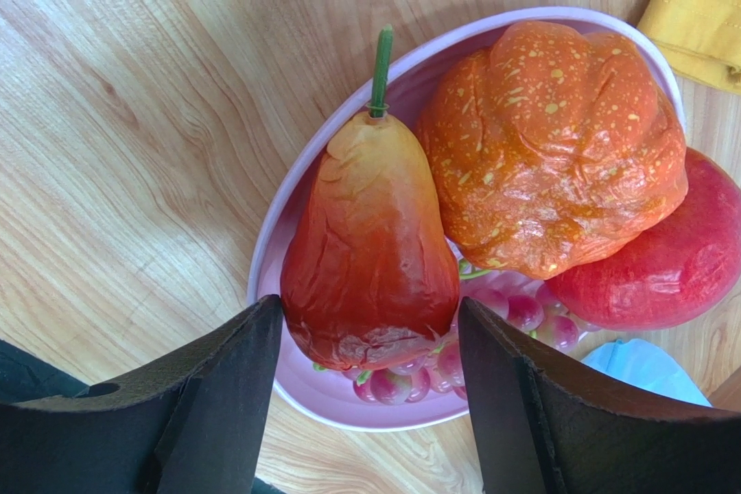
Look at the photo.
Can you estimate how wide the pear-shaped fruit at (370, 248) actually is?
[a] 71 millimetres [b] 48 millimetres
[b]
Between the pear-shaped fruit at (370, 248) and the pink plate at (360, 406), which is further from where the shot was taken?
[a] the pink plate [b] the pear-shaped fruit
[a]
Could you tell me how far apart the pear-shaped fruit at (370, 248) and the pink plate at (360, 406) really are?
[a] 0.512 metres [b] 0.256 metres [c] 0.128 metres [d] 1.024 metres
[c]
